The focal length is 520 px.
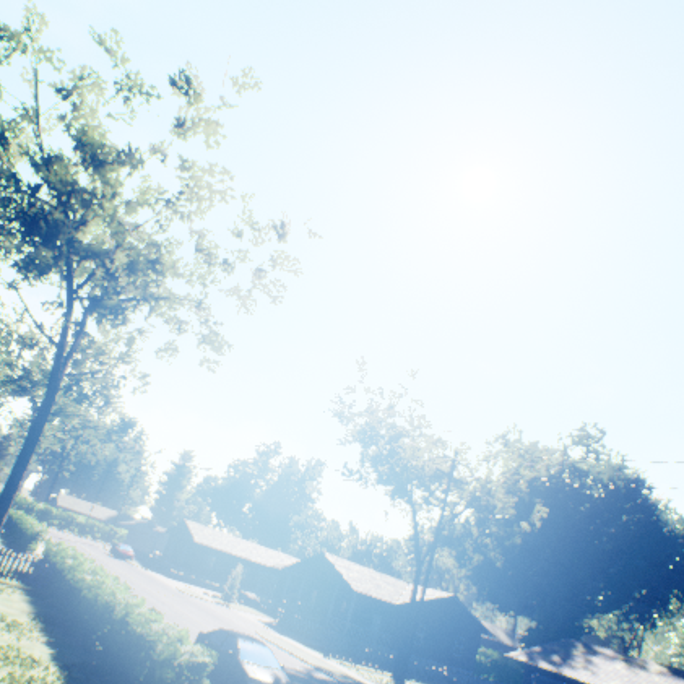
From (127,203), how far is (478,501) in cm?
2829

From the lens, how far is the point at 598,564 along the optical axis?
2045 inches

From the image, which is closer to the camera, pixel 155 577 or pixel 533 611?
pixel 155 577

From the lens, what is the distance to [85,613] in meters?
16.2

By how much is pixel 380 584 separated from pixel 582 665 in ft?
57.0

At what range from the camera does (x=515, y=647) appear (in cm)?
7143

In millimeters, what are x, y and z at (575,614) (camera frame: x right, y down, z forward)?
(24719, 29166, 52156)

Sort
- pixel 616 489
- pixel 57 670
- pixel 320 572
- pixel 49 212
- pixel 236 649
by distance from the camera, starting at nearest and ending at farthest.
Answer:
1. pixel 57 670
2. pixel 236 649
3. pixel 49 212
4. pixel 320 572
5. pixel 616 489

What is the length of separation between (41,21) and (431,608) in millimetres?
44675

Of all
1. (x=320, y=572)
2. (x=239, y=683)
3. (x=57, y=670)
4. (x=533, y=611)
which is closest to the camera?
(x=57, y=670)

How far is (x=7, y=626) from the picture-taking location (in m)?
14.4

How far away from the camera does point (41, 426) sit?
24214mm

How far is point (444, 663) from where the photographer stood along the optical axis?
136ft

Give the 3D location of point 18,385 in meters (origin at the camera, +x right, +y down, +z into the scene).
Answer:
(-39.18, 5.79, 61.86)

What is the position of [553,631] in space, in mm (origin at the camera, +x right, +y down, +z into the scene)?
(22633, 31304, 52615)

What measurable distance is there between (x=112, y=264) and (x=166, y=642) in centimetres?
1712

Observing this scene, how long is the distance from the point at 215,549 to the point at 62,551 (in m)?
40.5

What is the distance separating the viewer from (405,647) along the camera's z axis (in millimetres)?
31433

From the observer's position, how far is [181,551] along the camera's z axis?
6163cm

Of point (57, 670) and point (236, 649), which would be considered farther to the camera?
point (236, 649)

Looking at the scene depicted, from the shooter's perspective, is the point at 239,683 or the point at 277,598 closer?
the point at 239,683

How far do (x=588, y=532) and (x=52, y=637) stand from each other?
5341cm

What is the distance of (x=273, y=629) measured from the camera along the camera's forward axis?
36.3m
